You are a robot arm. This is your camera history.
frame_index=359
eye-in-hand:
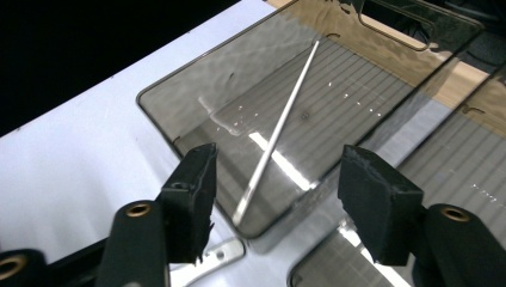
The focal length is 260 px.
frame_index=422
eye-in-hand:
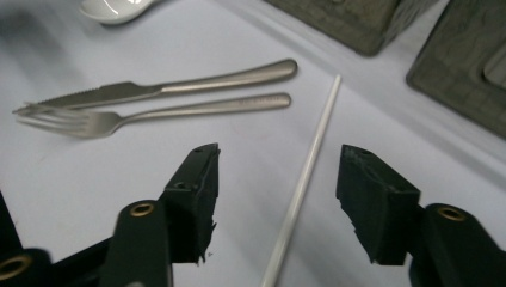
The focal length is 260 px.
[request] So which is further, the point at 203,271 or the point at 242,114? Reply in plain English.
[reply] Checking the point at 203,271 against the point at 242,114, the farther from the camera turns out to be the point at 242,114.
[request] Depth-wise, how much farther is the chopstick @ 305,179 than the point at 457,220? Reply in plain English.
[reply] The chopstick @ 305,179 is farther from the camera than the point at 457,220 by 10.0 cm.
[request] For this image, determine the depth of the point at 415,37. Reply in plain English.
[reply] The point at 415,37 lies at roughly 21.0 cm from the camera.
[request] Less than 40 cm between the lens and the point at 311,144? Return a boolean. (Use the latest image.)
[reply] true
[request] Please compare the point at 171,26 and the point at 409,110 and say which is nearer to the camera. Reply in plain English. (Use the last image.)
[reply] The point at 171,26 and the point at 409,110 differ in depth, and the closer of them is the point at 409,110.
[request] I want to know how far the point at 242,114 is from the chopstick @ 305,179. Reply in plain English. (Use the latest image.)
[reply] Between the point at 242,114 and the chopstick @ 305,179, the distance is 6.6 cm.
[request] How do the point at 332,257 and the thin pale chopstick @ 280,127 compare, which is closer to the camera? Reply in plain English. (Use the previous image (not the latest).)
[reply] Between the point at 332,257 and the thin pale chopstick @ 280,127, the one closer to the camera is the point at 332,257.
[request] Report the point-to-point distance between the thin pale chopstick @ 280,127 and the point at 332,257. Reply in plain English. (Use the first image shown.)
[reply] The distance separating the thin pale chopstick @ 280,127 and the point at 332,257 is roughly 13.3 cm.
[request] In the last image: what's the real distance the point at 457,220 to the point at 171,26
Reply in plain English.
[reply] A straight line from the point at 457,220 to the point at 171,26 would be 26.4 cm long.
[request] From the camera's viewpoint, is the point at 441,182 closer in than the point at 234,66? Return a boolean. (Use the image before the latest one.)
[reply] true
